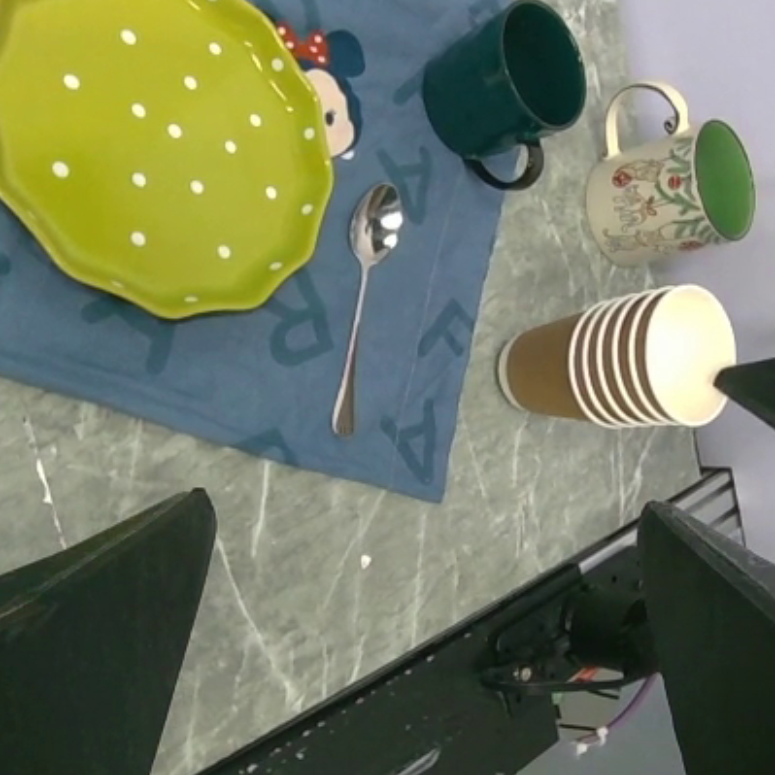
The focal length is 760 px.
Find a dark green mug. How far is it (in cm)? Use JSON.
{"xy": [507, 86], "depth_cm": 49.7}
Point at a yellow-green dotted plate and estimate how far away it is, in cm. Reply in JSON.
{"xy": [150, 125], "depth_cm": 40.8}
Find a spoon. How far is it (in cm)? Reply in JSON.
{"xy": [379, 218], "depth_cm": 49.9}
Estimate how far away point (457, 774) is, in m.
0.54
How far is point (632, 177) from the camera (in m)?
0.65
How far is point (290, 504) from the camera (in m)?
0.47
